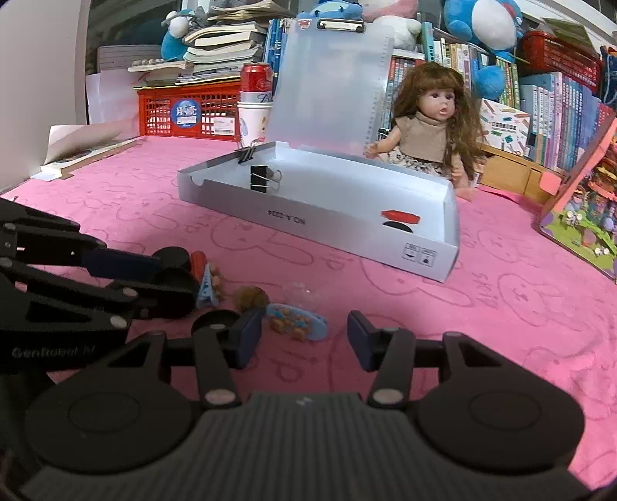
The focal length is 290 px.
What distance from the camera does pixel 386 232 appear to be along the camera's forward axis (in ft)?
0.739

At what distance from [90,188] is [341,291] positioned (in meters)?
0.398

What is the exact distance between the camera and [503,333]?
175mm

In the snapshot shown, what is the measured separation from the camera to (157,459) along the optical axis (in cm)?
3.5

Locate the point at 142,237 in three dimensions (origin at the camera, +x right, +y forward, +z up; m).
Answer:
(-0.156, 0.243, 0.008)

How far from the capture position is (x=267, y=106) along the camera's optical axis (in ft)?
1.740

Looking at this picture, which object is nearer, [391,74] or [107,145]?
[391,74]

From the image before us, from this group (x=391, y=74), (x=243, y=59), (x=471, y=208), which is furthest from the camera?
(x=243, y=59)

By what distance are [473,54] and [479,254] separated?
493 mm

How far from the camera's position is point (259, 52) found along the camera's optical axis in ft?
1.707

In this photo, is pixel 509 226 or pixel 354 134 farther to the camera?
pixel 354 134

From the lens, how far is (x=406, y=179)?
0.408m

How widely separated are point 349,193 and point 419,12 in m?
0.543

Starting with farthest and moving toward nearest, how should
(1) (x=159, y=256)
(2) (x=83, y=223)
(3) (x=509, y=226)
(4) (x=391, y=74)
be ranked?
(4) (x=391, y=74)
(3) (x=509, y=226)
(2) (x=83, y=223)
(1) (x=159, y=256)

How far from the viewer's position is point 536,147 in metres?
0.433

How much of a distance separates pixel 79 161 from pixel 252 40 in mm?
447

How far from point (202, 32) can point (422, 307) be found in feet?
2.315

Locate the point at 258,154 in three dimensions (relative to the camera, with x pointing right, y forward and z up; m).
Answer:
(-0.074, 0.440, 0.146)

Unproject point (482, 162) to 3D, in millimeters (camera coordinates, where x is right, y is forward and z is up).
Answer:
(330, 446, 155)

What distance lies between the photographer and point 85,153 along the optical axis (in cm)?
46.9

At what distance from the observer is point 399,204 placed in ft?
1.165

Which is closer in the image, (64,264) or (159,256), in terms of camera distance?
(64,264)

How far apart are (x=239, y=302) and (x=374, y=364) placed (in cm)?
10.3
